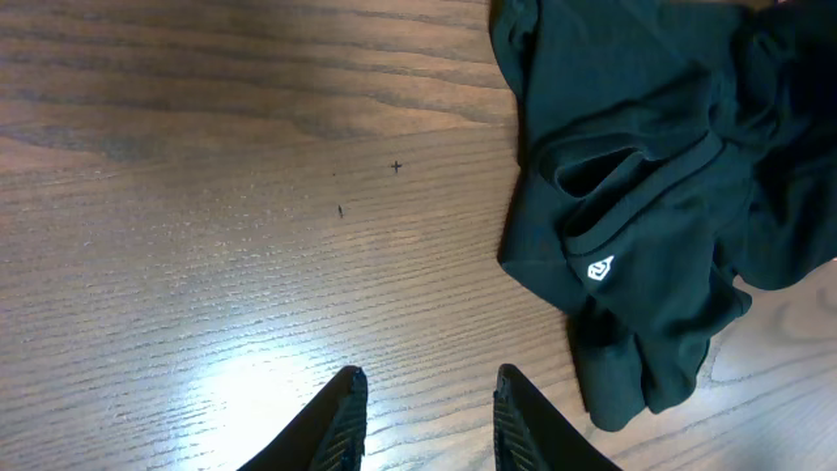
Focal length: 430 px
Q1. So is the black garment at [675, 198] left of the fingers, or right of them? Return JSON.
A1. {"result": "right"}

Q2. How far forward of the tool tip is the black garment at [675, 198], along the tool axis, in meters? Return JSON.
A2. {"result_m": 0.175}

